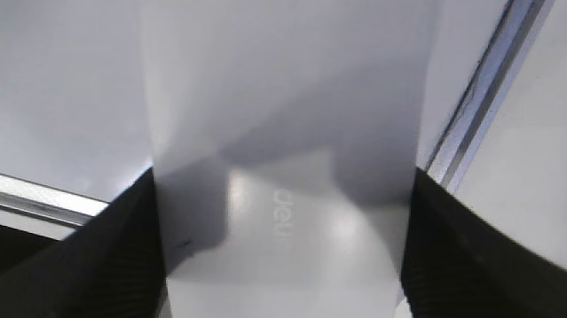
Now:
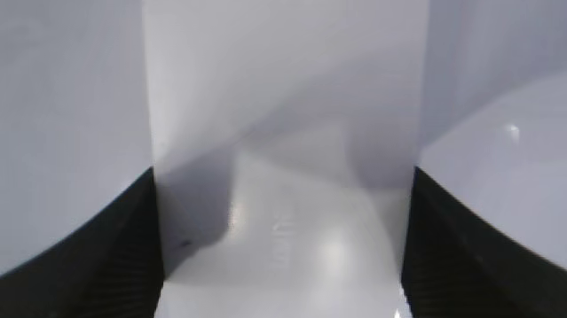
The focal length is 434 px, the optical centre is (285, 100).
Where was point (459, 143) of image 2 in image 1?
out of view
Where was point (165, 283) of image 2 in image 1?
moved
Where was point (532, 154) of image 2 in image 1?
out of view
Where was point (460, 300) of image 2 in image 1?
on the gripper
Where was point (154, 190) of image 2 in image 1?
on the gripper
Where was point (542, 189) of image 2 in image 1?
out of view
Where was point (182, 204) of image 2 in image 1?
moved
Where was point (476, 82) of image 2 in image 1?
out of view
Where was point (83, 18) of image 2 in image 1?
out of view
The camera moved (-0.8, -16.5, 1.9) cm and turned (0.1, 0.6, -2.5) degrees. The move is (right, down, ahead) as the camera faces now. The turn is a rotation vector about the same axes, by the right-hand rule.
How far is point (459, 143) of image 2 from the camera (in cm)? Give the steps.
Same point in image 1: out of view, so can't triangulate
Depth by eye: about 14.2 cm
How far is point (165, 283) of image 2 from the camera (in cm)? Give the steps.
Same point in image 1: it moved, so can't triangulate
Depth by eye: about 10.9 cm
